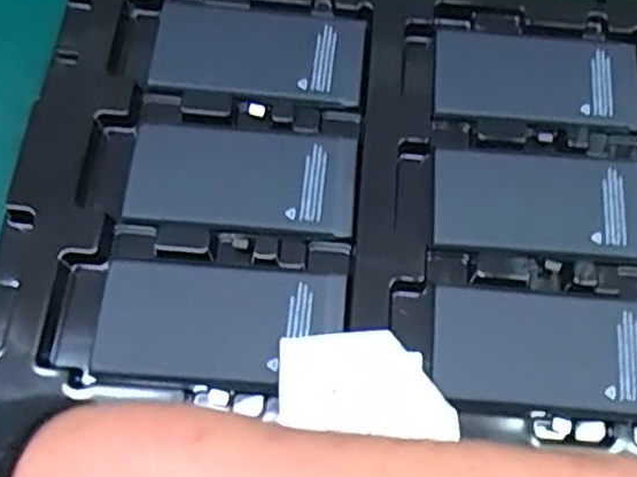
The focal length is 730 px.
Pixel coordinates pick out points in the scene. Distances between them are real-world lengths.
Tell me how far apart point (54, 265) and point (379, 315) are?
120mm

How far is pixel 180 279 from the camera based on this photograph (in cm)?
27.6

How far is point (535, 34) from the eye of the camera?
0.317m

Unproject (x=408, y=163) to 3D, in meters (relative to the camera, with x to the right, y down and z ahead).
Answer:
(0.036, -0.030, 0.294)

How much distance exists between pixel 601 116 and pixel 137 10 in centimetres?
20.5

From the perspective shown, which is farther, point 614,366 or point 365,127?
point 365,127

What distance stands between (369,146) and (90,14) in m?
0.133

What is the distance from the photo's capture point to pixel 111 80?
30.4 cm

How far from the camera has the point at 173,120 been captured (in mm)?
301

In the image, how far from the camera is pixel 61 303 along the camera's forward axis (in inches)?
10.85

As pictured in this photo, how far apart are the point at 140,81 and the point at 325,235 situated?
10.3cm

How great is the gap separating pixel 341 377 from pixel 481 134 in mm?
116

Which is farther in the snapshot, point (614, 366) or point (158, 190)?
point (158, 190)

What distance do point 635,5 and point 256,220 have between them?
0.193m

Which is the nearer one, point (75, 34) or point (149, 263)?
point (149, 263)

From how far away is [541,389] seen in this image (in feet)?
0.861

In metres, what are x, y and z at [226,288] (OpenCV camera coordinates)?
(-0.034, 0.019, 0.278)

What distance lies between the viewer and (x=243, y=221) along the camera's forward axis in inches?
11.18

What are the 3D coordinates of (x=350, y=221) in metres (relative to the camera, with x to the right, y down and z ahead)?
(0.013, -0.006, 0.284)

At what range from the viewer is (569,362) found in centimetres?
26.6

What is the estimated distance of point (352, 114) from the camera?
0.998ft
